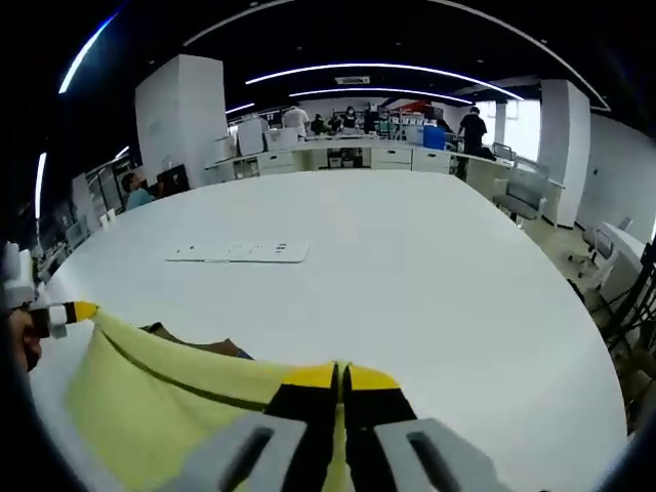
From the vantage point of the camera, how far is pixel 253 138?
1.81 metres

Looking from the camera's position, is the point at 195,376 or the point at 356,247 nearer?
the point at 195,376

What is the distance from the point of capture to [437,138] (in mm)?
1765

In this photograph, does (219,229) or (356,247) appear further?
(219,229)

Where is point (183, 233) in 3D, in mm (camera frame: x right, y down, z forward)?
(-377, -75, 428)

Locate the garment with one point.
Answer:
(154, 400)

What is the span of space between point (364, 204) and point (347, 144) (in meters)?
1.86

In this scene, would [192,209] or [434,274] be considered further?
[192,209]

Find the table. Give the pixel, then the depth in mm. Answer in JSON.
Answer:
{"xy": [431, 267], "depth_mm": 271}

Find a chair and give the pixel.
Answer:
(523, 190)

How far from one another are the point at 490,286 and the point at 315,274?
0.23 m

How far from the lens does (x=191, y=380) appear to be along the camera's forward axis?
123 mm

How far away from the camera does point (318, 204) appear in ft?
1.58

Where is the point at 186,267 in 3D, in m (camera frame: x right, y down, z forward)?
(-0.261, 0.006, 0.306)

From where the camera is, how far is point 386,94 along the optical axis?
476.7 cm

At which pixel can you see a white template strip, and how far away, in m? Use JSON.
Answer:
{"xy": [241, 251], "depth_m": 0.330}

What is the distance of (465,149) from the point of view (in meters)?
1.77

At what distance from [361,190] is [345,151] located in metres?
4.15

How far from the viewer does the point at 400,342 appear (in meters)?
0.18

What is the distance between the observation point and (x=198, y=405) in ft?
0.38

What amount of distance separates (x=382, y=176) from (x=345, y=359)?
2.135 ft
